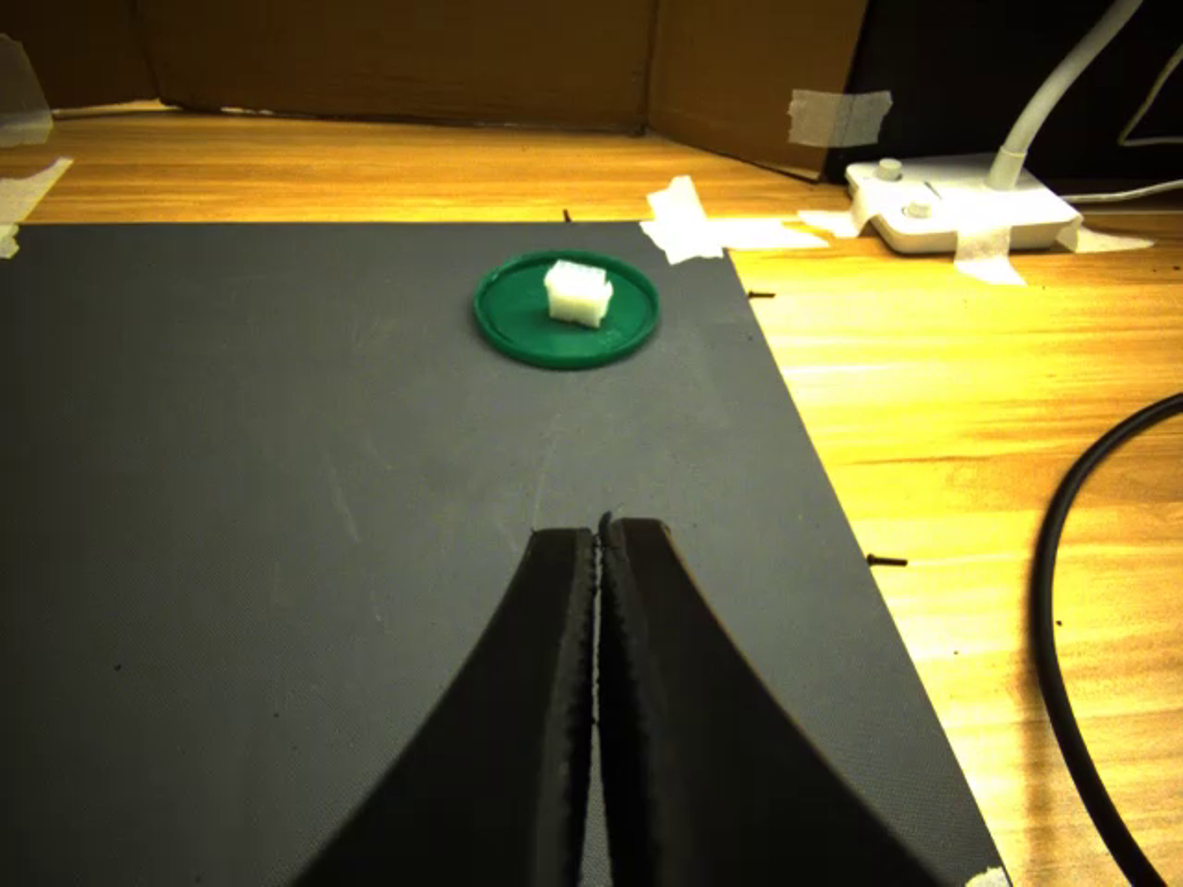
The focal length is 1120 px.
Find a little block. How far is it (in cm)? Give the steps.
Location: (575, 291)
Endpoints: (543, 286), (610, 301)
Size in pixels = √((610 - 543)² + (301 - 286)²) = 69 px
Physical size ≈ 3.3 cm
Distance from the camera = focal length × physical size / size in pixels = 1120 × 3.3 / 69 = 53.6 cm
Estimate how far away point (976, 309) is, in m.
0.585
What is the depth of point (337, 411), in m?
0.479
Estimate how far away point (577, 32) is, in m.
0.710
